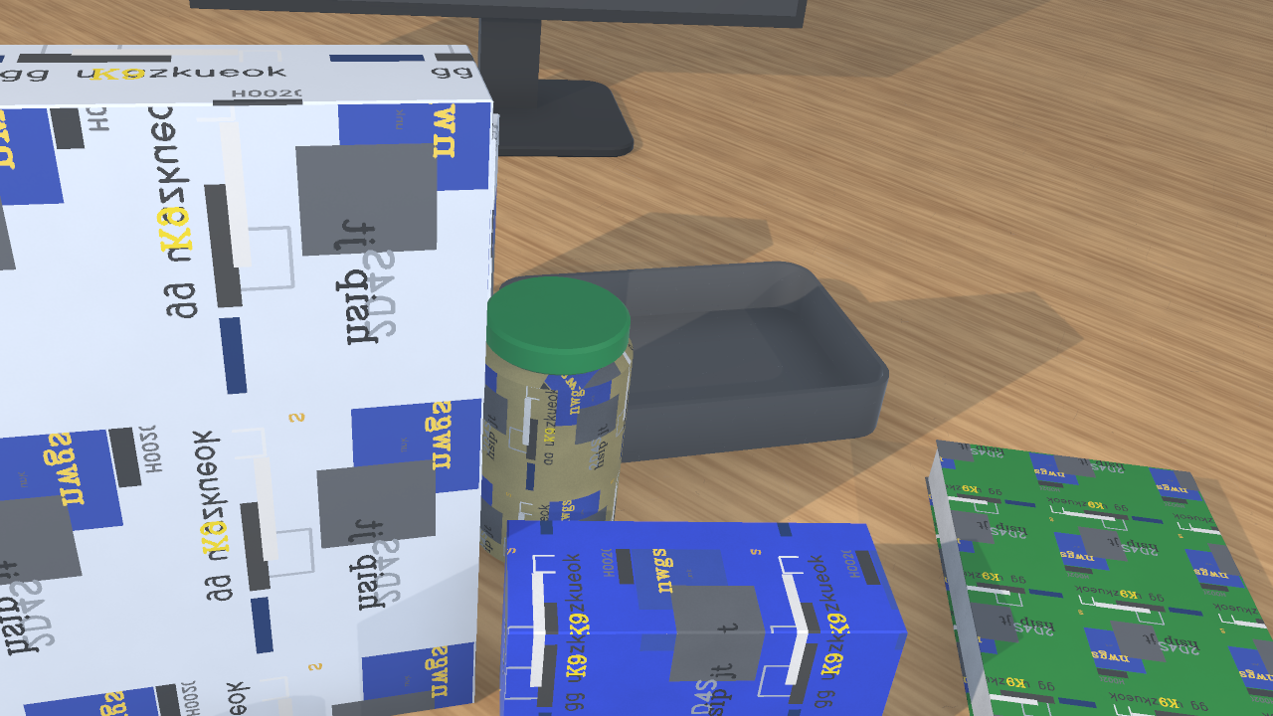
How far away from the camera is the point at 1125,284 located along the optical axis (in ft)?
3.205

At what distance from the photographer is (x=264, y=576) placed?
0.480m

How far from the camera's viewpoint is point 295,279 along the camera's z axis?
411 mm

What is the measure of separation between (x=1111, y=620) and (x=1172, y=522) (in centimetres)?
10.2

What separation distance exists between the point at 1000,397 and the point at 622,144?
1.440ft

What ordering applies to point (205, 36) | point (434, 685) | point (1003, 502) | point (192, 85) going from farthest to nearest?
point (205, 36) → point (1003, 502) → point (434, 685) → point (192, 85)

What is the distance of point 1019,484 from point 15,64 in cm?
54.7

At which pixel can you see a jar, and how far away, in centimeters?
[553, 405], 56.7 centimeters

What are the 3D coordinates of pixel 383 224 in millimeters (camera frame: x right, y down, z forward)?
(-87, -46, 409)

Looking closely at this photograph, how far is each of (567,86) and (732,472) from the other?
0.604 metres

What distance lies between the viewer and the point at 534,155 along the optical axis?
1.072 m

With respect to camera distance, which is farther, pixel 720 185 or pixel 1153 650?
pixel 720 185

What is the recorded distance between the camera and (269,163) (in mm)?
386

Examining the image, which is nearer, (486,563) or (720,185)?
(486,563)

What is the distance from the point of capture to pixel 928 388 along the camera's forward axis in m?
0.819

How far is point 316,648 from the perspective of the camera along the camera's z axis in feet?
1.674

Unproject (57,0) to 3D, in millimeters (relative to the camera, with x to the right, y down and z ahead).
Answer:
(-628, -388, 1294)

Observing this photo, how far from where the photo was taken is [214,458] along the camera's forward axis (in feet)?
1.453

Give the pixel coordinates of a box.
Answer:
(695, 620)
